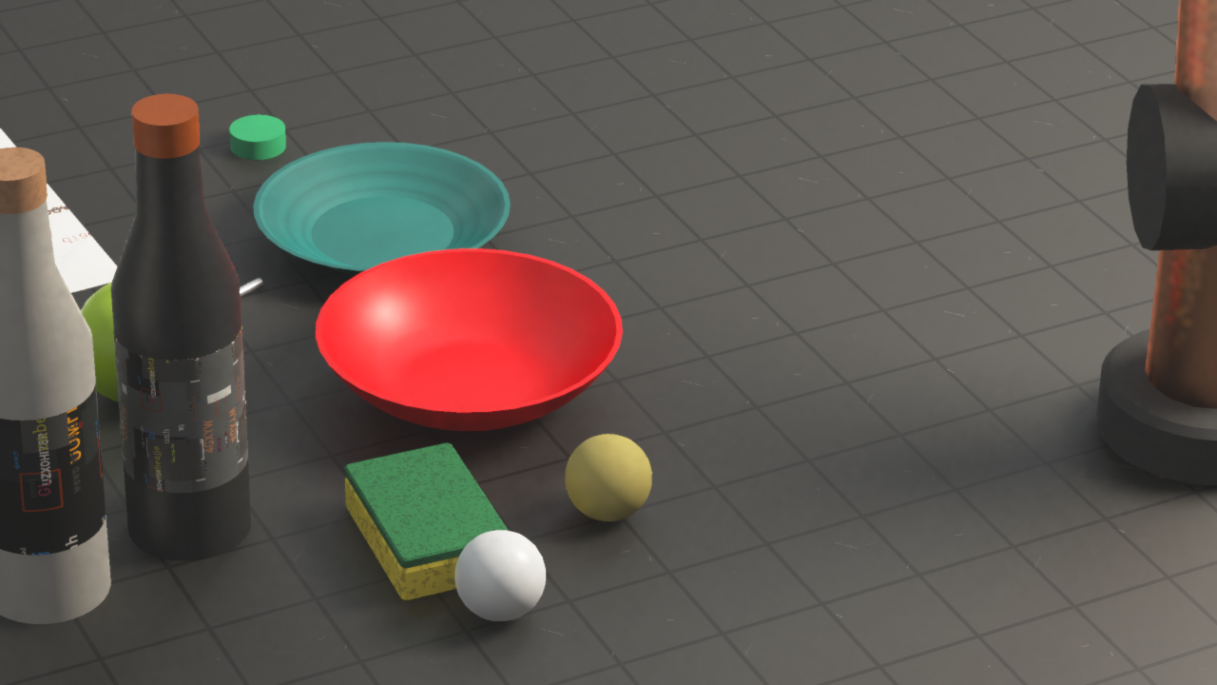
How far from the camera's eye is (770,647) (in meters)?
1.624

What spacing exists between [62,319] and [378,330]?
0.961ft

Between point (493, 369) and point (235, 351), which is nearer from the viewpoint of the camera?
point (235, 351)

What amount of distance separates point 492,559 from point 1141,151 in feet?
1.251

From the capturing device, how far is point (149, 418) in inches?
64.29

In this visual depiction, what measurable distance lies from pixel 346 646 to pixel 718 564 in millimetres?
188

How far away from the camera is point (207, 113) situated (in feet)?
6.731

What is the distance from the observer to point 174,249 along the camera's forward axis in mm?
1594

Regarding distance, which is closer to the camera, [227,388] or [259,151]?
[227,388]

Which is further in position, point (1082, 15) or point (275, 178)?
point (1082, 15)

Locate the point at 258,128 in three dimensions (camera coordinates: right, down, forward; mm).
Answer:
(-203, -124, 2011)

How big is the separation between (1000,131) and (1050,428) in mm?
314

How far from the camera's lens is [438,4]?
7.140ft

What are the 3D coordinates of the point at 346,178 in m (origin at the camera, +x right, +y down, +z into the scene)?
(-0.148, -0.093, 1.967)

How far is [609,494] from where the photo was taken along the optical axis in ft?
5.518

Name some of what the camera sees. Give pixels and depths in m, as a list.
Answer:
- ball [608,478]: 1.681 m
- sponge [418,515]: 1.665 m

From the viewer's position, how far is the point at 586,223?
1951 millimetres

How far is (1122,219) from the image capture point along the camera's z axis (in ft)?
6.445
